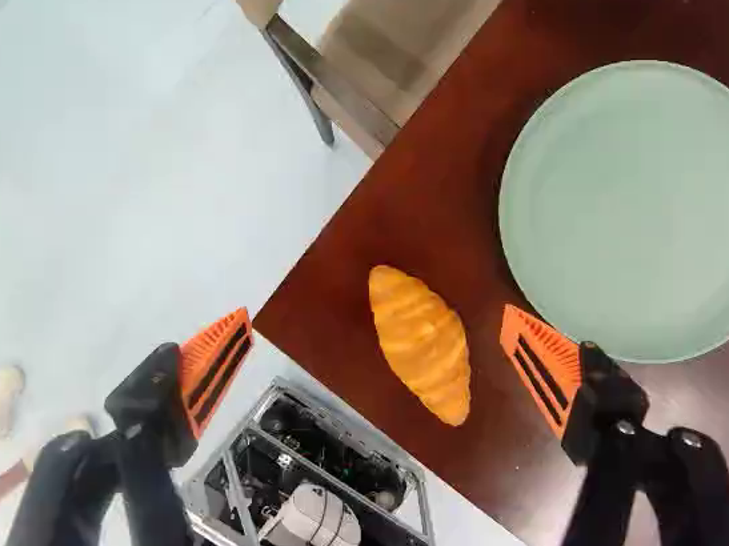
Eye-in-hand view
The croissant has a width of 2.5in.
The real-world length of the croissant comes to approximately 4.7in.
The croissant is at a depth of 9.6in.
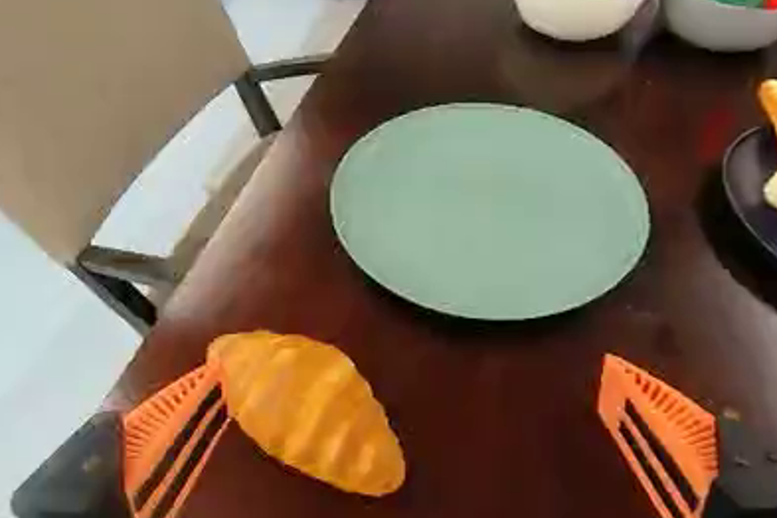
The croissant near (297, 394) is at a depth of 9.9in.
